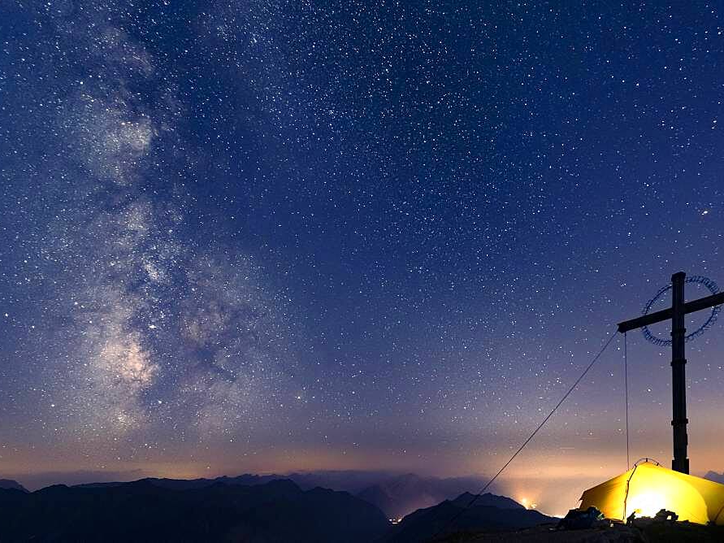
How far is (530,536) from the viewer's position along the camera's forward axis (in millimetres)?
14167

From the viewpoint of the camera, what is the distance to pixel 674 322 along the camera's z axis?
16949 millimetres

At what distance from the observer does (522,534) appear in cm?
1506

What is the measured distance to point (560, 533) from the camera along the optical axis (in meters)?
13.2

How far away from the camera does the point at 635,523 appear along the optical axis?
13.3 m

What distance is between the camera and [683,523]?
12993 millimetres

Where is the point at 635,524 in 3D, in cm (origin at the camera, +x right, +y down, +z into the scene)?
(783, 724, 1310)

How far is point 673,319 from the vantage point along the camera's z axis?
55.9 ft

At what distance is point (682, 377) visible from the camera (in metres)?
16.0

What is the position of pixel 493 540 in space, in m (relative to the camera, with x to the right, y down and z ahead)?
(4.30, 8.73, 14.98)

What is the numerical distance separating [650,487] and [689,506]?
1161mm

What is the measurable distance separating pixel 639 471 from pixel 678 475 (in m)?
1.24

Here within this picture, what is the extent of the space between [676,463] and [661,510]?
280 cm

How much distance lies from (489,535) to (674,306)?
10899 mm

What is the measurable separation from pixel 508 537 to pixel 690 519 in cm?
547

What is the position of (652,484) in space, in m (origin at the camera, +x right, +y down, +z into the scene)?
(9.64, 7.05, 15.13)

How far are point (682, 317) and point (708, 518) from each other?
663 cm

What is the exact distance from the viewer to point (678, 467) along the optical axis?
15.7 m
